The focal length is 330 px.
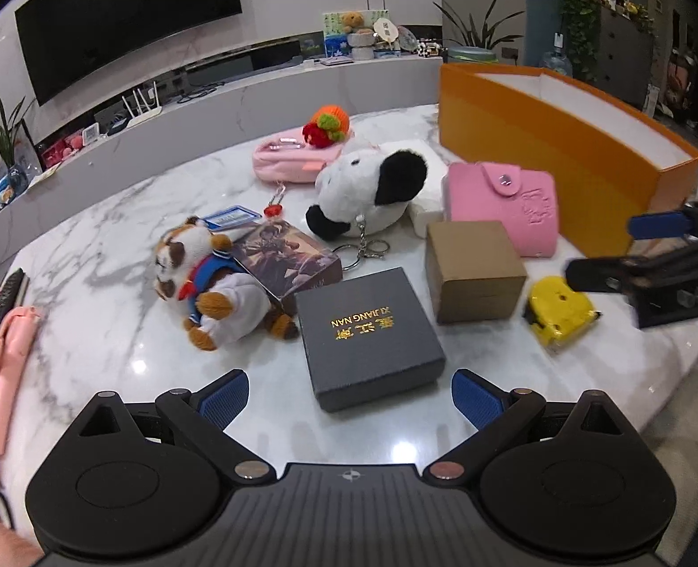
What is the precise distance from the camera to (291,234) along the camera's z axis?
264 millimetres

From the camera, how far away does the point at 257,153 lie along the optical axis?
1.168ft

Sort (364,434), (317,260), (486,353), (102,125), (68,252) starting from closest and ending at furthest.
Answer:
(364,434) < (486,353) < (317,260) < (68,252) < (102,125)

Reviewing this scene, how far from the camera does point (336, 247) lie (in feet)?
0.92

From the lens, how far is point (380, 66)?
143.6 cm

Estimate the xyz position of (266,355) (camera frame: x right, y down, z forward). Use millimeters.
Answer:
(-56, 48, 214)

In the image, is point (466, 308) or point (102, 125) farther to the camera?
point (102, 125)

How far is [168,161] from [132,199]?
1249 mm

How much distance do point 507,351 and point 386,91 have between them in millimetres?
1720

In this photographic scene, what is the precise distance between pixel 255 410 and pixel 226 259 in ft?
0.34

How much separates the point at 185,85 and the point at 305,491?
1.92m

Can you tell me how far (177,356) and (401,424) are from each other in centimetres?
16.6

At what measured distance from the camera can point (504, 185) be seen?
0.24 meters

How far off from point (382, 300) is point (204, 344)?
4.41 inches

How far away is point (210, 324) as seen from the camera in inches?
7.48

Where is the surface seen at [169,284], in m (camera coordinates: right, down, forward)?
(-0.129, 0.000, 0.215)

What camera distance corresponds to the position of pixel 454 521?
4.0 cm

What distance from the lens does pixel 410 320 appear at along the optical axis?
0.18m

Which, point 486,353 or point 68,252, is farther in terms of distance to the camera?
point 68,252

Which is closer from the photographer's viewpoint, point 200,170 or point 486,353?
point 486,353

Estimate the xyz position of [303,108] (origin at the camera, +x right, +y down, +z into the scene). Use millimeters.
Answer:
(-228, -878, 1485)

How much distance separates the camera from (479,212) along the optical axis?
23.9 centimetres

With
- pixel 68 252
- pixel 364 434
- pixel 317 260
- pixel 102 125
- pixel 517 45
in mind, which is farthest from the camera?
pixel 517 45
